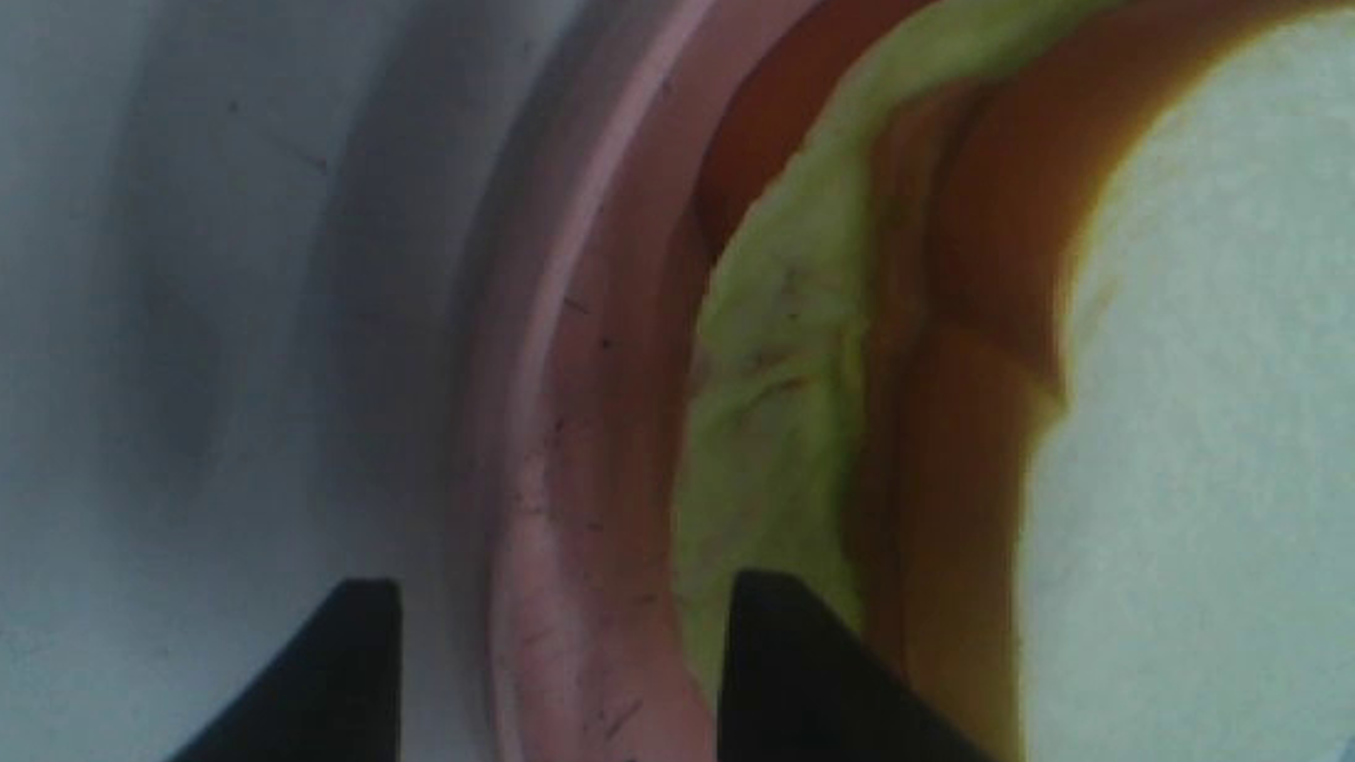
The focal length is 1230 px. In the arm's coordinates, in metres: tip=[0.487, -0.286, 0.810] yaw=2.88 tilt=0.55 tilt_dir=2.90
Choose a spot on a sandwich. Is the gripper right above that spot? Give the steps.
Sandwich: pixel (1160, 419)
Spot straight below the gripper: (354, 468)
Error right in the picture ≈ 0.089 m
Error up in the picture ≈ 0.008 m
Picture right, in the arm's axes = (cos(yaw), sin(yaw)) = (cos(2.88), sin(2.88)) = (-0.966, 0.259)
Picture up, in the arm's axes = (-sin(yaw), cos(yaw)) = (-0.259, -0.966)
Move = error right × picture right + error up × picture up = 0.089 × (-0.966, 0.259) + 0.008 × (-0.259, -0.966) = (-0.088, 0.015) m
Goal = tip + move = (0.487, -0.286) + (-0.088, 0.015) = (0.399, -0.271) m
Length of the move = √((-0.088)² + 0.015²) = 0.089 m
Lined up (within 0.02 m)? 0.089 ≥ 0.02, so no
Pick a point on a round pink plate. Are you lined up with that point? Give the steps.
Round pink plate: pixel (564, 419)
Spot straight below the gripper: (354, 468)
Error right in the picture ≈ 0.026 m
Error up in the picture ≈ 0.005 m
Picture right, in the arm's axes = (cos(yaw), sin(yaw)) = (cos(2.88), sin(2.88)) = (-0.966, 0.259)
Picture up, in the arm's axes = (-sin(yaw), cos(yaw)) = (-0.259, -0.966)
Move = error right × picture right + error up × picture up = 0.026 × (-0.966, 0.259) + 0.005 × (-0.259, -0.966) = (-0.026, 0.002) m
Goal = tip + move = (0.487, -0.286) + (-0.026, 0.002) = (0.461, -0.284) m
Length of the move = √((-0.026)² + 0.002²) = 0.026 m
Lined up (within 0.02 m)? 0.026 ≥ 0.02, so no
